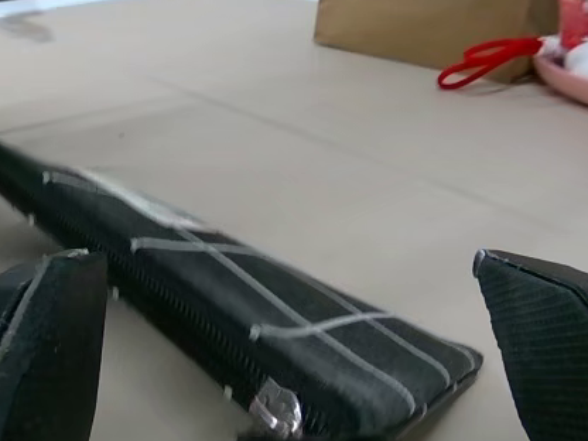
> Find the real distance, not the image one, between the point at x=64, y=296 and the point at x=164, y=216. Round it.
approx. 4in
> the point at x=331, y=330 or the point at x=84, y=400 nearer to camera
the point at x=84, y=400
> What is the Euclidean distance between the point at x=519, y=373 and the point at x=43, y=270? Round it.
approx. 3in
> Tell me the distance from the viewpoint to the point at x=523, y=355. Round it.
approx. 4in
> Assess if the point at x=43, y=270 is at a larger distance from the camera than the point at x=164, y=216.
no
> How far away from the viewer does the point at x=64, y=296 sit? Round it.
approx. 3in
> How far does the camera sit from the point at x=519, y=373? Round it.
approx. 4in
